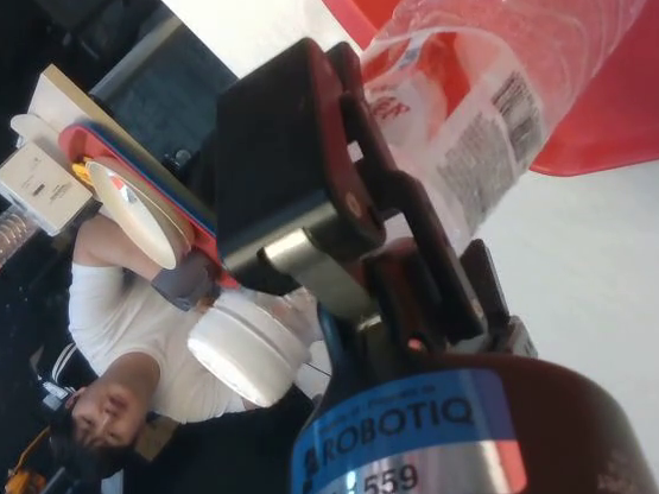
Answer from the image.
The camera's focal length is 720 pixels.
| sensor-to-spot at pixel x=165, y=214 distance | 1.16m |
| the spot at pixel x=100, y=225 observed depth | 1.69m |
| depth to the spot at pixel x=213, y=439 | 3.28m |
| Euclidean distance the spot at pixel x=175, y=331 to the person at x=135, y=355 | 0.11m |
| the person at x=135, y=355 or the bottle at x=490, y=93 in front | the bottle |
